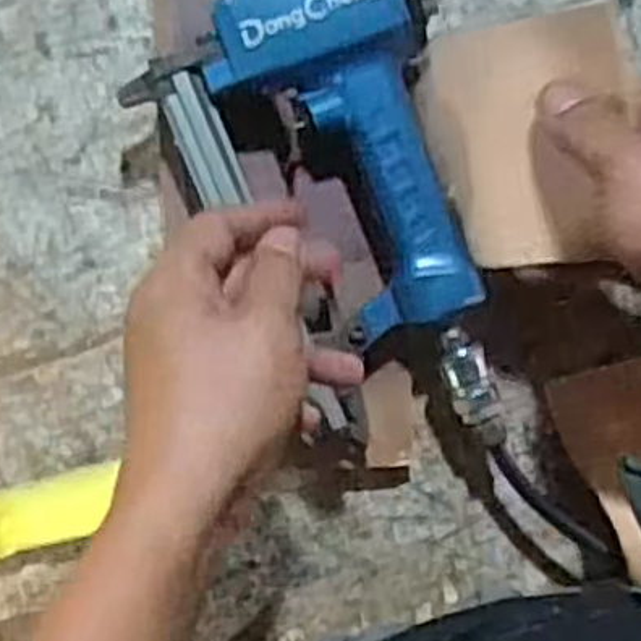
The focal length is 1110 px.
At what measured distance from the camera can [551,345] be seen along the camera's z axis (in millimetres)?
551

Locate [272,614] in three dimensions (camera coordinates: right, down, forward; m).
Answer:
(-0.024, 0.147, 0.549)

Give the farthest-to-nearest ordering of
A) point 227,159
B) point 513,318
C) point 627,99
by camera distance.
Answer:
point 513,318
point 227,159
point 627,99

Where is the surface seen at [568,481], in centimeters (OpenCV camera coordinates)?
(12.3, 8.0, 54.8)

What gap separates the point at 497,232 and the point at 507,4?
12.9 cm

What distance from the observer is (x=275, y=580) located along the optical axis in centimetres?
54.8

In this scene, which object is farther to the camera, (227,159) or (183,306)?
(227,159)

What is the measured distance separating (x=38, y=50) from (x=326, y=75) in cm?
14.2

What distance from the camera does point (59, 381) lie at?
1.760 feet

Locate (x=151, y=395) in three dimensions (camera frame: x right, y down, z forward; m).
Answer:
(-0.061, 0.027, 0.397)

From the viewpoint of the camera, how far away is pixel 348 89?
492 millimetres

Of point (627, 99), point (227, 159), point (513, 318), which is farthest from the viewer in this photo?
point (513, 318)

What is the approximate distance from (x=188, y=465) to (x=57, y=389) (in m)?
0.177

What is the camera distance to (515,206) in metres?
0.481

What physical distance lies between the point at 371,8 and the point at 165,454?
0.707 feet

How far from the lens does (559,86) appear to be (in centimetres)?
45.1

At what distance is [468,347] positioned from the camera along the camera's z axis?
51.0cm

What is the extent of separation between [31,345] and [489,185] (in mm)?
229

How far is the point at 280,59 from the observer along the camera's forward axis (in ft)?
1.574

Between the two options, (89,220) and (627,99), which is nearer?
(627,99)

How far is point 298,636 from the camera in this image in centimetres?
55.1

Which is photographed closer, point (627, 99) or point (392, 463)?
point (627, 99)

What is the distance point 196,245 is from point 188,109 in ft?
0.264
